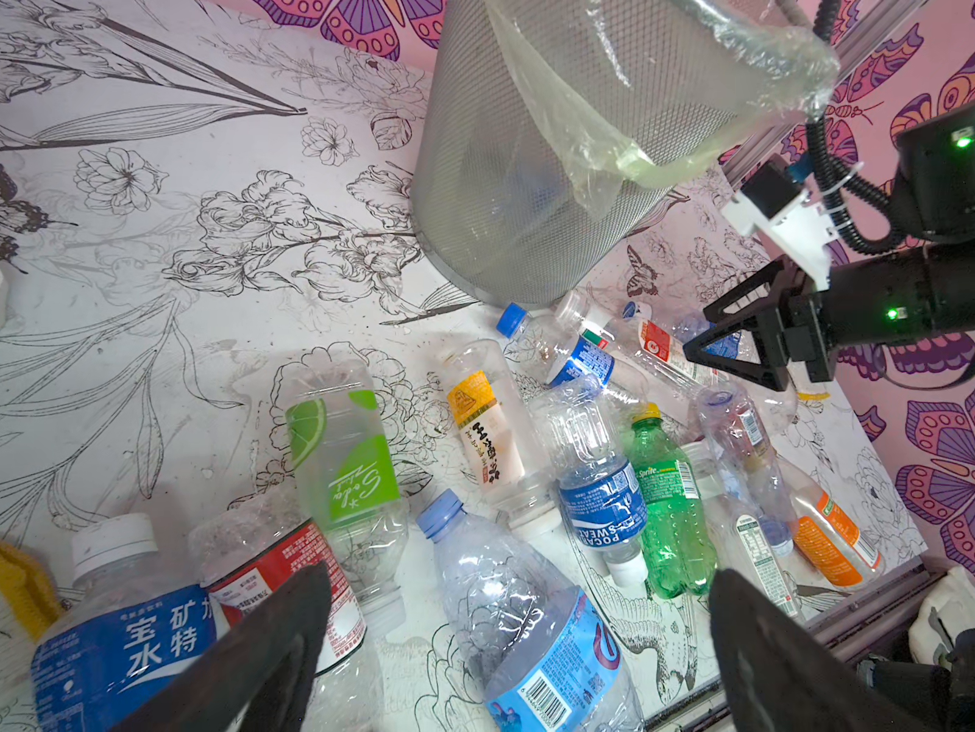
Q: How should the TCP move, along its own three axes, to reach the light-blue label at (x=567, y=684)?
A) left 0.03 m, up 0.21 m and forward 0.09 m
B) right 0.03 m, down 0.21 m and forward 0.09 m
C) left 0.03 m, down 0.21 m and forward 0.09 m
D) right 0.03 m, up 0.21 m and forward 0.09 m
A: B
Q: Is the fingertip distance to the green bottle at (x=677, y=545) shorter than 0.2 m?
A) Yes
B) No
A: B
Q: can u tell if the white cap at (x=120, y=537) is left or right of gripper
A) right
B) left
A: B
